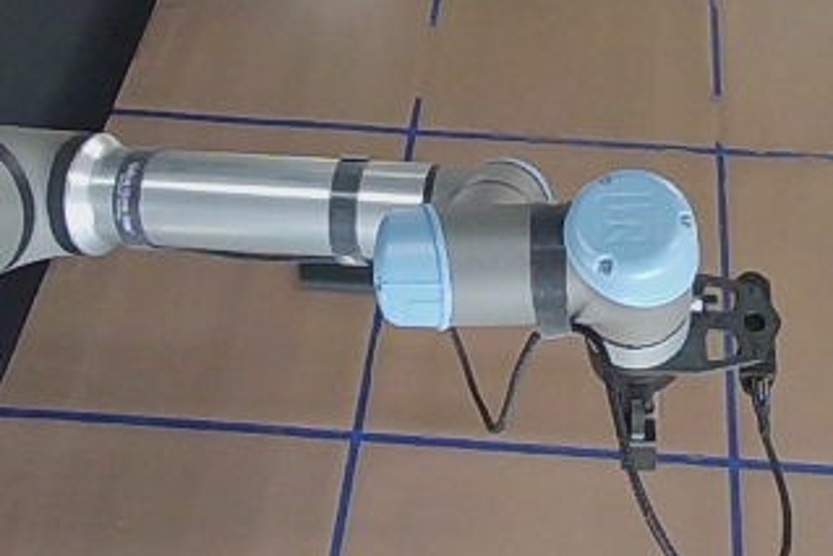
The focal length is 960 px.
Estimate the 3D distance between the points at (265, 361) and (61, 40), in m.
0.579
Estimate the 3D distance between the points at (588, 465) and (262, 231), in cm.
47.0
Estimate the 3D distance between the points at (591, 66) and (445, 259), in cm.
78.7
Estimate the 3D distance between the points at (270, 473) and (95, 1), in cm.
79.2
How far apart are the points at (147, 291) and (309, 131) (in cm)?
27.9
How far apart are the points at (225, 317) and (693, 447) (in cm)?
54.4
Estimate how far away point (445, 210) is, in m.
0.593
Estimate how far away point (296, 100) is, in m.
1.288
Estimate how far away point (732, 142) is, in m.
1.252
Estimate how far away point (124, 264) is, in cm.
114.1
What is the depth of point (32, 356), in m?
1.077
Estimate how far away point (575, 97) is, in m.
1.292
